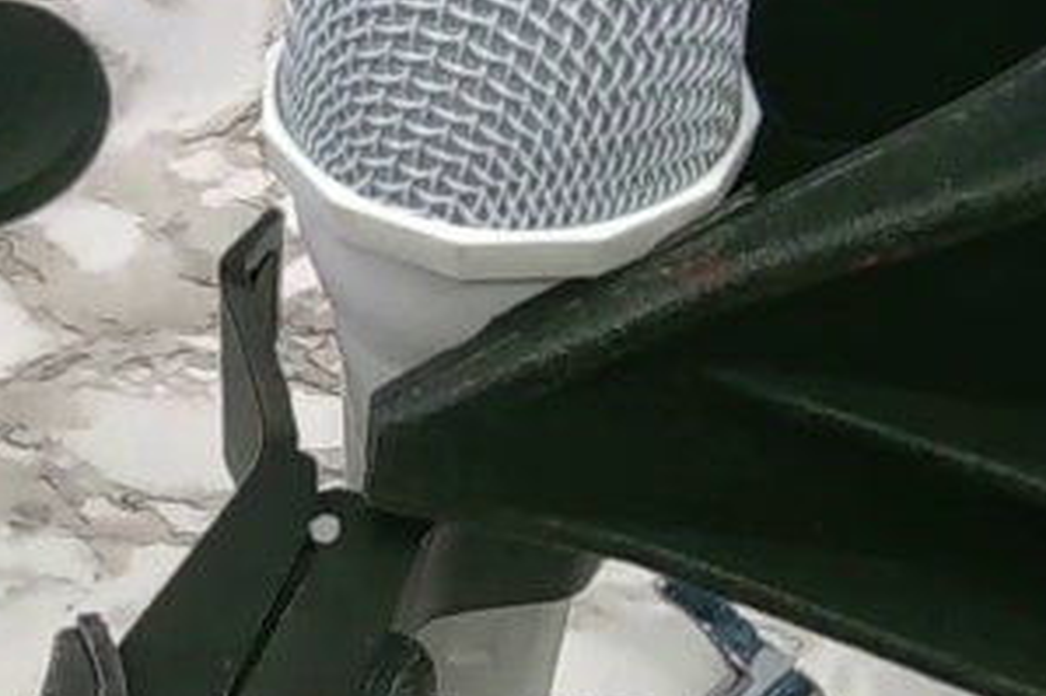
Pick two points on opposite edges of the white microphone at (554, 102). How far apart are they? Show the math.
Physical span ≈ 4.7 cm
Opposite edges: (263, 112), (752, 96)
Span in the image = √((752 − 263)² + (112 − 96)²) = 489 px
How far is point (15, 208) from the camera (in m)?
0.551
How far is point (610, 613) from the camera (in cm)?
46.3
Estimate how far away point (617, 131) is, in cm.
11.9
